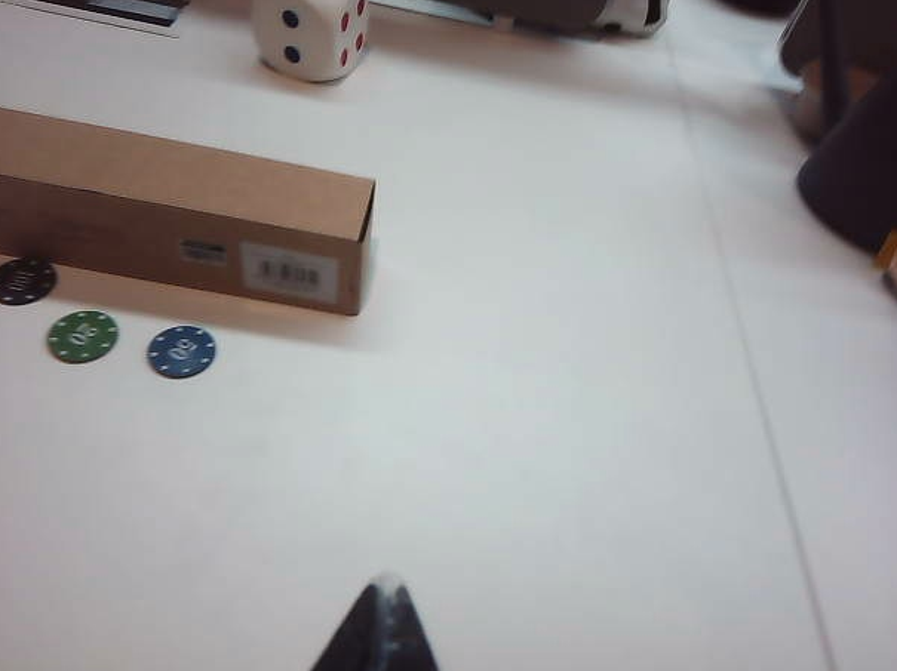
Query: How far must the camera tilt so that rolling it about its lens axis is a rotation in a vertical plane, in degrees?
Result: 49
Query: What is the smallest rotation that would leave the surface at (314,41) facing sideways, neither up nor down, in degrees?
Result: 1
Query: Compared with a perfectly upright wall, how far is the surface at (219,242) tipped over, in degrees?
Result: 3
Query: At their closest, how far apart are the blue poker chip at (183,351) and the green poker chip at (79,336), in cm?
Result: 2.0
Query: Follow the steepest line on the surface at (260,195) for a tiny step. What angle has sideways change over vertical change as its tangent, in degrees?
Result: 90
